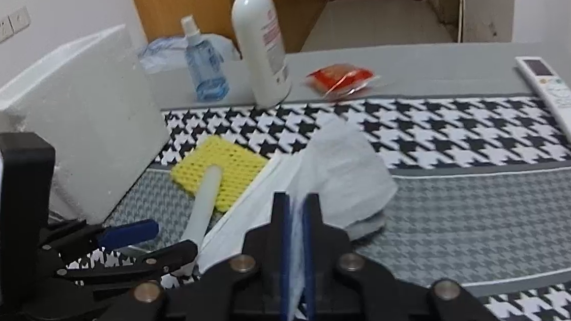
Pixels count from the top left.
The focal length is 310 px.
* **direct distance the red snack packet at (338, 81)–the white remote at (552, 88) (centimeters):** 27.3
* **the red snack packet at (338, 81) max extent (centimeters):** 7.5
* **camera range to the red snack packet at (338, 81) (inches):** 14.6
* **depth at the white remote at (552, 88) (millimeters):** 277
